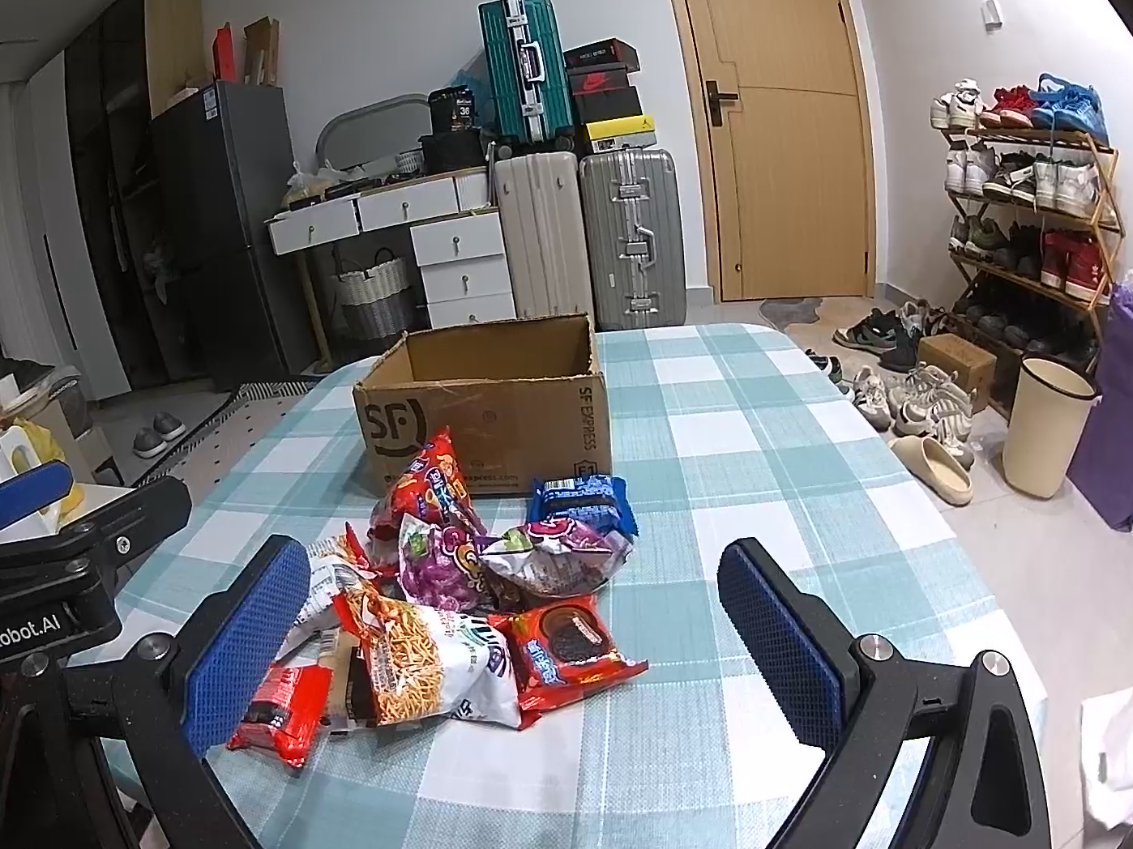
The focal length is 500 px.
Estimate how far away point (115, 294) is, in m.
2.069
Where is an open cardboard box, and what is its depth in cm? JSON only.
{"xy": [491, 411], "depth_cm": 36.3}
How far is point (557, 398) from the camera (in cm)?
35.0
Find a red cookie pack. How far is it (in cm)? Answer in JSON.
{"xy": [568, 642], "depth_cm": 23.3}
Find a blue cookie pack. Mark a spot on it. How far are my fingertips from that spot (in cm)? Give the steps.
Where the fingertips would meet: pixel (518, 542), depth: about 12.9 cm
Blue cookie pack: pixel (584, 505), depth: about 33.5 cm
Ahead = object depth - fingertip depth = 33.5 - 12.9 = 20.6 cm
Right of the fingertips: about 4.7 cm
Down from the fingertips: about 3.2 cm
Total distance = sqrt(ahead^2 + right^2 + down^2) = sqrt(20.6^2 + 4.7^2 + 3.2^2) = 21.4 cm
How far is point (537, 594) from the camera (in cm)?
27.9
